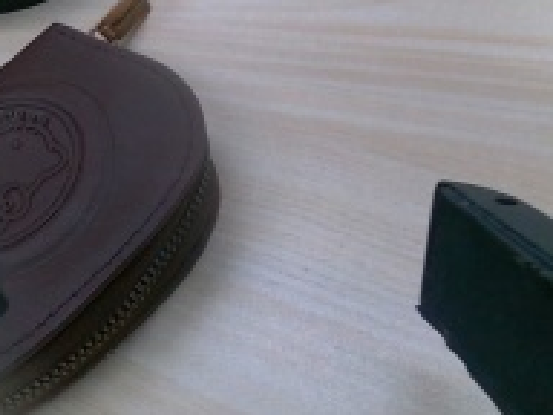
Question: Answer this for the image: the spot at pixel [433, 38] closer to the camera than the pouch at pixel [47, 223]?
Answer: no

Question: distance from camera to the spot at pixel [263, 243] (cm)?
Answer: Roughly 16.5 cm.

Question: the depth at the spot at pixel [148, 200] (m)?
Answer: The spot at pixel [148, 200] sits about 0.146 m away.

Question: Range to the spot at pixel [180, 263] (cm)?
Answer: It's roughly 15.9 cm from the lens.

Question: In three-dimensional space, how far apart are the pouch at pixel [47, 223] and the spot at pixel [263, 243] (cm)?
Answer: Close to 5.5 cm.

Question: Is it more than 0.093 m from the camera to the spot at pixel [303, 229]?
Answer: yes

